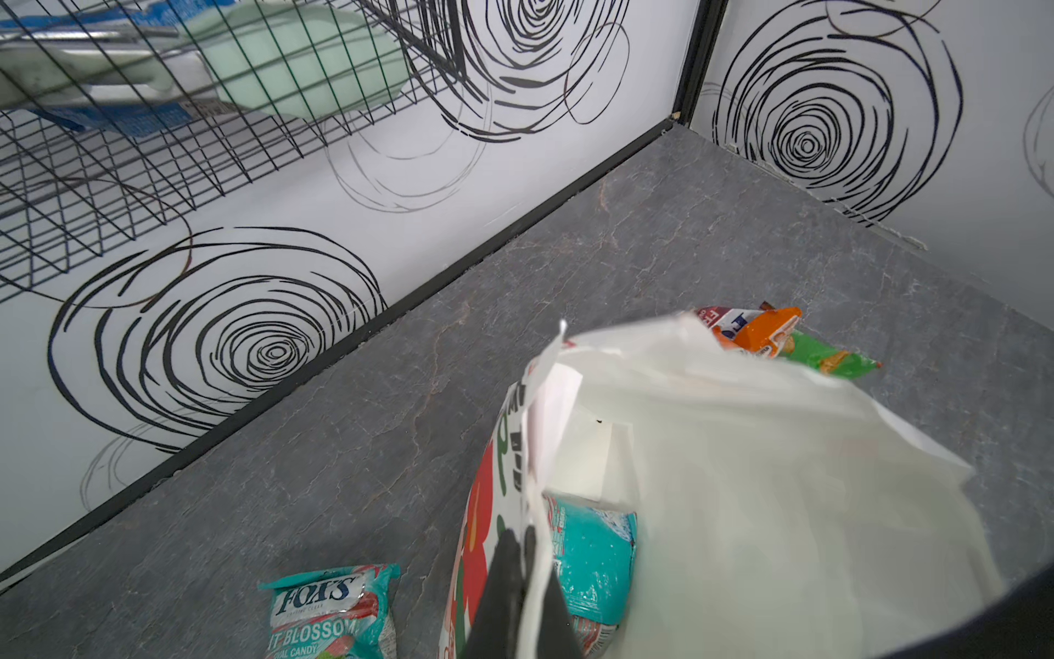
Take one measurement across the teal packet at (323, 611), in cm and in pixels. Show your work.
True span ≈ 10.5 cm
Edges: (270, 611), (390, 611)
Span in pixels = 390 - 270 = 120 px
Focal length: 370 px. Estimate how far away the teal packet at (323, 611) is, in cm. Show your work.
Depth = focal length * true span / span in pixels = 370 * 10.5 / 120 = 32.4 cm
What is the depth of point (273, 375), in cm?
48.4
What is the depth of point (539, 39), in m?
0.434
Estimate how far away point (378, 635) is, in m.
0.307
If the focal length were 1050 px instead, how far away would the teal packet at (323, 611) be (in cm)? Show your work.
Depth = focal length * true span / span in pixels = 1050 * 10.5 / 120 = 91.9 cm
